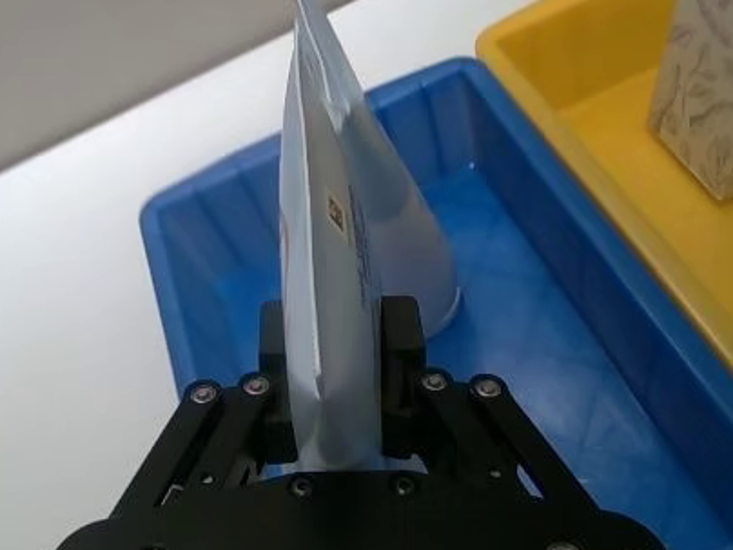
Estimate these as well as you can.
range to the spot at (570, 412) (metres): 0.310
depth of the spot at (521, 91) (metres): 0.324
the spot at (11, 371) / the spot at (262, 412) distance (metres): 0.292
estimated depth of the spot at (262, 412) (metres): 0.150
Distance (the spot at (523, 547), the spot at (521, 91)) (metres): 0.252
